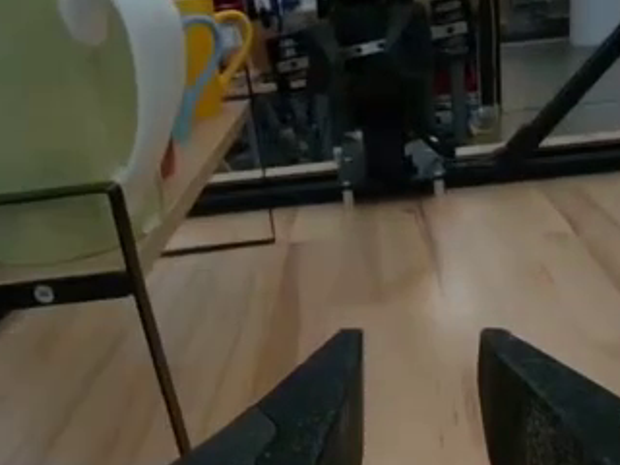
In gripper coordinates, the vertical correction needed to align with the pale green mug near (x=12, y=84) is 4 centimetres up.
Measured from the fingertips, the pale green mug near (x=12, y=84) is 20 centimetres away.
